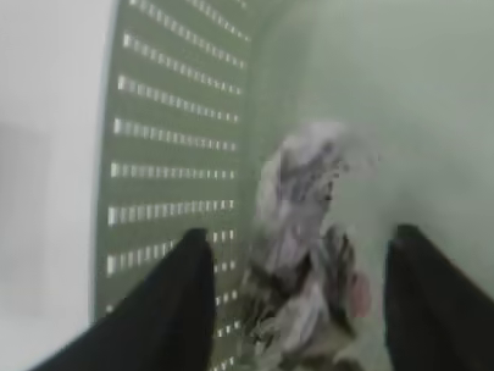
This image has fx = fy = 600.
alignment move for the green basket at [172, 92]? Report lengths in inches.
1.4 inches left, 0.2 inches up.
